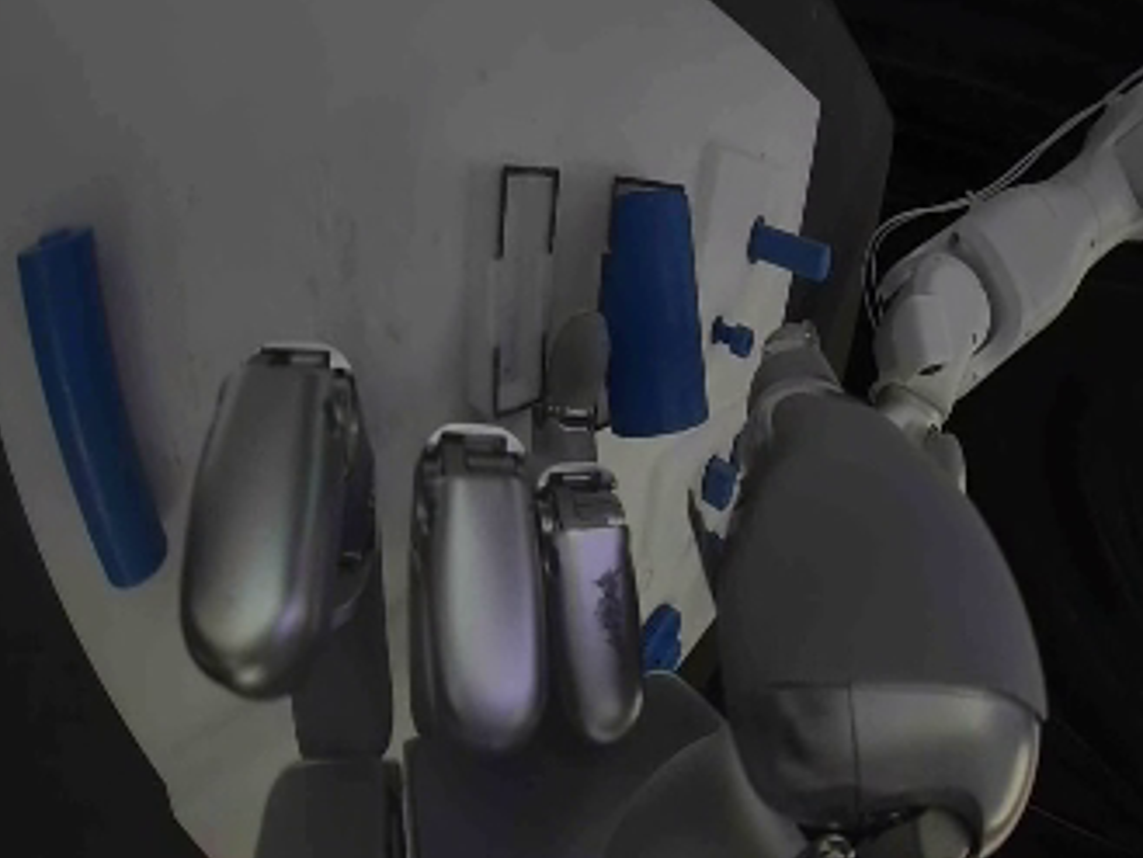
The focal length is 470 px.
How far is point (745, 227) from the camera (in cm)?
23.4
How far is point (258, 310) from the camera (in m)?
0.078
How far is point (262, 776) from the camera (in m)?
0.084
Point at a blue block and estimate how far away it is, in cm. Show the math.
Pixel: (654, 297)
Endpoints: (602, 309), (696, 303)
Apparent span = √((696 - 602)² + (309 - 303)²) = 94 px
True span ≈ 3.0 cm
Distance from the camera = focal length · true span / apparent span = 470 · 3.0 / 94 = 15.0 cm
